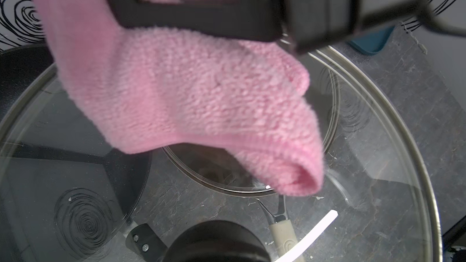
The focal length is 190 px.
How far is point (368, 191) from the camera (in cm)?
38.9
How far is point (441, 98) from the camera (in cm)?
44.8
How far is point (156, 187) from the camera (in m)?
0.350
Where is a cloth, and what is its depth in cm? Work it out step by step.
Pixel: (200, 99)
Edges: (49, 47), (320, 139)
Size in pixels = √((320 - 49)² + (139 - 47)²) = 286 px
Actual size ≈ 11.7 cm
Depth = focal length · actual size / size in pixels = 190 · 11.7 / 286 = 7.8 cm
